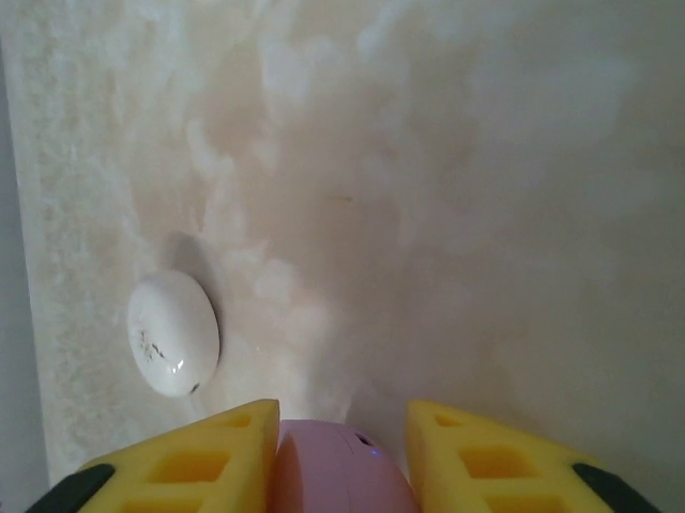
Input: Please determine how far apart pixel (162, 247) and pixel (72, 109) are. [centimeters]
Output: 13.5 centimeters.
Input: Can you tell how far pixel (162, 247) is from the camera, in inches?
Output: 7.4 inches.
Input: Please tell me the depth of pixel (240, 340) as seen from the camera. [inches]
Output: 6.0 inches.
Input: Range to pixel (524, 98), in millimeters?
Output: 77 millimeters.
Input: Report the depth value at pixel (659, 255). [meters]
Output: 0.066 meters.
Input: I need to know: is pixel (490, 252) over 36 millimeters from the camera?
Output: Yes.
